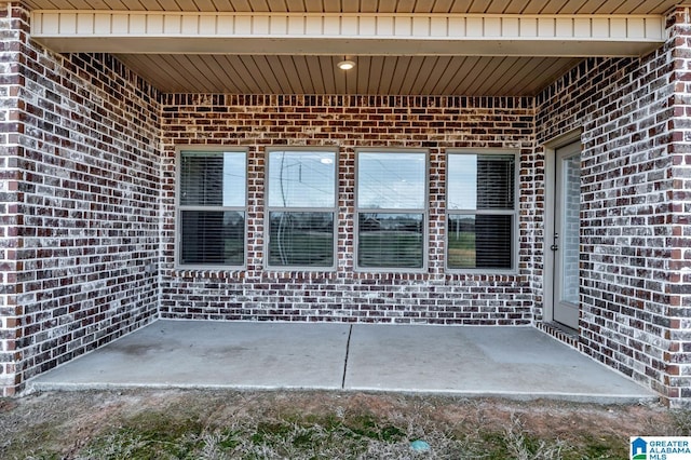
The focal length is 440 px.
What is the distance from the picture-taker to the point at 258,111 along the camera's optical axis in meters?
5.59

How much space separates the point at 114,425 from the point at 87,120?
2.82m

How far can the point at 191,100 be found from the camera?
564 centimetres

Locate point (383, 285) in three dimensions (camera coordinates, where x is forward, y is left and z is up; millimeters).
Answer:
(5523, -486, -705)

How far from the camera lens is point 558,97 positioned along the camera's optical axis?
4.90m

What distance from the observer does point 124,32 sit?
344 cm

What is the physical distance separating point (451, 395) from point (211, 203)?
3872 millimetres

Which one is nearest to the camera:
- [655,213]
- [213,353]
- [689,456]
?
[689,456]

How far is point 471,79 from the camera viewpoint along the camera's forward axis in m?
4.87

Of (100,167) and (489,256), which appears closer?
(100,167)

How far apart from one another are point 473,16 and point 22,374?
443 cm

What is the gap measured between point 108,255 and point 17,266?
1.19 m

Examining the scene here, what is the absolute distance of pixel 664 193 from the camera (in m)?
3.29

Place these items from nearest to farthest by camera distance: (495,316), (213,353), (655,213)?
(655,213) → (213,353) → (495,316)

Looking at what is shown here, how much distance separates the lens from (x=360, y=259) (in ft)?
18.5

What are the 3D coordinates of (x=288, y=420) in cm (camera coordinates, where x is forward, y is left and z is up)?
(290, 38, -127)

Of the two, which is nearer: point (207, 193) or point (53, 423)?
point (53, 423)

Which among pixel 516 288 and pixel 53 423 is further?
pixel 516 288

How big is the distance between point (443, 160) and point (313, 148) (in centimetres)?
167

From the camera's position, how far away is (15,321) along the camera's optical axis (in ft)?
10.7

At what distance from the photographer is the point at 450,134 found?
18.2 ft

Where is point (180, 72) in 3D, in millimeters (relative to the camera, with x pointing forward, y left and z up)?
(4797, 1812, 1729)

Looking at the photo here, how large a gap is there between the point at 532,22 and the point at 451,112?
2168mm
